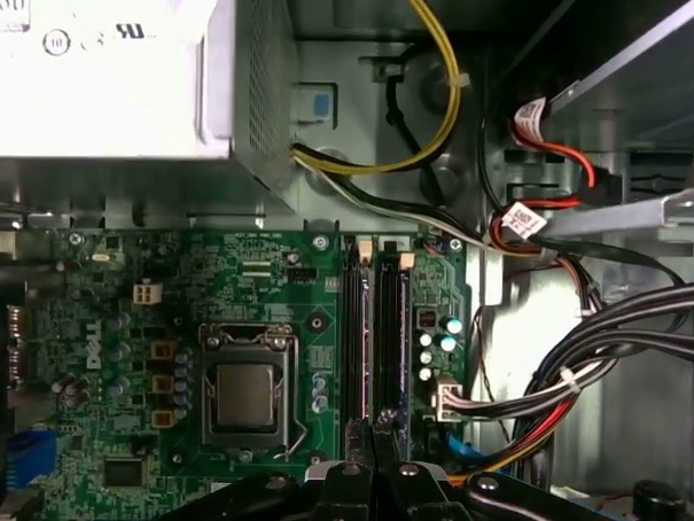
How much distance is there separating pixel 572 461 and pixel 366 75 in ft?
0.836

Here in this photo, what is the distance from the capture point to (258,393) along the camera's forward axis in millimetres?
240

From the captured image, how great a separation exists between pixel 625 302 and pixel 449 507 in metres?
0.144

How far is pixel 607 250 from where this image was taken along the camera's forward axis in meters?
0.182

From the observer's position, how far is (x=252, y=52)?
0.414 ft

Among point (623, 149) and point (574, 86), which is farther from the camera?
point (623, 149)

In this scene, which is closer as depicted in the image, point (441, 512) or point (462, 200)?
point (441, 512)

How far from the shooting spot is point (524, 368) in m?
0.263

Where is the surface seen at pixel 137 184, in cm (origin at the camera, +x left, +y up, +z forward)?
(6.7, 2.4, 14.3)

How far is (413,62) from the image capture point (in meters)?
0.257

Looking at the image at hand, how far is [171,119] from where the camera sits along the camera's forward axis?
4.07 inches

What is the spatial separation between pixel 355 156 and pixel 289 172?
0.053 meters

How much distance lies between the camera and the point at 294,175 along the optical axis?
0.770 ft

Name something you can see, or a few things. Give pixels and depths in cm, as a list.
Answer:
- processor socket (248, 393): 24.0 cm

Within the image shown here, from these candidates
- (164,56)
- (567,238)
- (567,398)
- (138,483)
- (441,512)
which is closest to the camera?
(441,512)

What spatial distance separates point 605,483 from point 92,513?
0.293 meters

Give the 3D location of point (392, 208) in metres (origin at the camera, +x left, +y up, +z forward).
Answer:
(-0.024, 0.028, 0.243)

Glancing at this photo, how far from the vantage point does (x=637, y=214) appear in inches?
4.83
